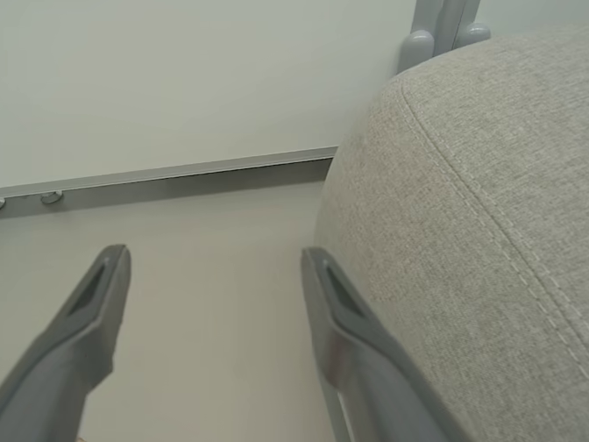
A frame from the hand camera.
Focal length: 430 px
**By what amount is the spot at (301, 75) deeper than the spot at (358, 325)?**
Approximately 49.1 cm.

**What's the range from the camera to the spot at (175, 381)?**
Depth: 47.9 cm.

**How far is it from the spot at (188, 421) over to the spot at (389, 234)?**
Best guess: 32.8 cm.

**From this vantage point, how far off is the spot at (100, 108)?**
Close to 54.1 cm.

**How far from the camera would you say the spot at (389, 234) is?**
I'd estimate 25.8 cm.

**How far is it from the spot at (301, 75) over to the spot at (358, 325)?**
About 53.4 cm.

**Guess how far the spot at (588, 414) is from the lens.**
It's roughly 16.0 cm from the lens.

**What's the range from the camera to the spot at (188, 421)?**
Around 45.0 cm.

